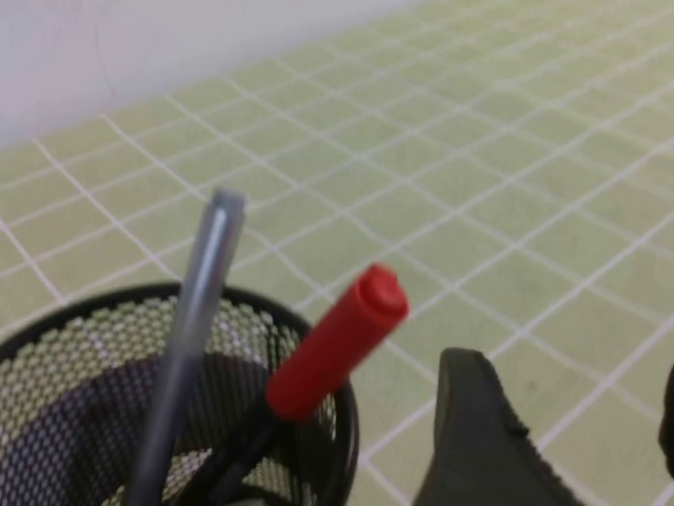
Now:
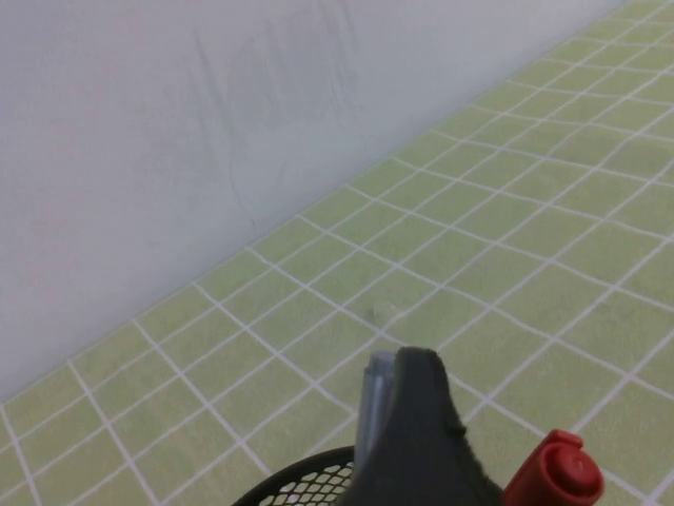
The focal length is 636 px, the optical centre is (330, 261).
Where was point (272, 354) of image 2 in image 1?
[111, 223]
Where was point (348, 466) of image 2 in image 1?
[171, 300]
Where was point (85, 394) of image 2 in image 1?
out of view
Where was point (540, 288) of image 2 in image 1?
[390, 203]
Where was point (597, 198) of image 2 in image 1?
[457, 134]
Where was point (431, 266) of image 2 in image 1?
[292, 166]
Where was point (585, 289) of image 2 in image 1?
[429, 210]
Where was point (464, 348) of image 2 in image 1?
[310, 245]
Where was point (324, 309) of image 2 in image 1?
[176, 188]
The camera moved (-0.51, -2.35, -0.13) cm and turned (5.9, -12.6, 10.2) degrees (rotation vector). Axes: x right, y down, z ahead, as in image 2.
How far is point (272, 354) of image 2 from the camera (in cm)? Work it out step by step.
Same point in image 1: (111, 223)
Lens distortion: small
With the camera's turn undone = (111, 223) rotated by (-5.9, 12.6, -10.2) degrees = (260, 314)
Disparity in y = 314 − 354 = -40 px
Pixels from centre = 314 − 261 = 53 px
Depth = (focal length × move down − pixels from centre × move ahead) ÷ disparity = (636 × (-2.35) − 53 × (-0.13)) ÷ (-40) = (-1494.6 − (-6.89)) ÷ (-40) = -1487.71 ÷ (-40) = 37.2 cm
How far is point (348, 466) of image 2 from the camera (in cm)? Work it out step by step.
Same point in image 1: (171, 300)
Lens distortion: small
With the camera's turn undone = (171, 300) rotated by (-5.9, 12.6, -10.2) degrees = (327, 379)
Disparity in y = 379 − 466 = -87 px
Pixels from centre = 379 − 261 = 118 px
Depth = (focal length × move down − pixels from centre × move ahead) ÷ disparity = (636 × (-2.35) − 118 × (-0.13)) ÷ (-87) = (-1494.6 − (-15.34)) ÷ (-87) = -1479.26 ÷ (-87) = 17.0 cm
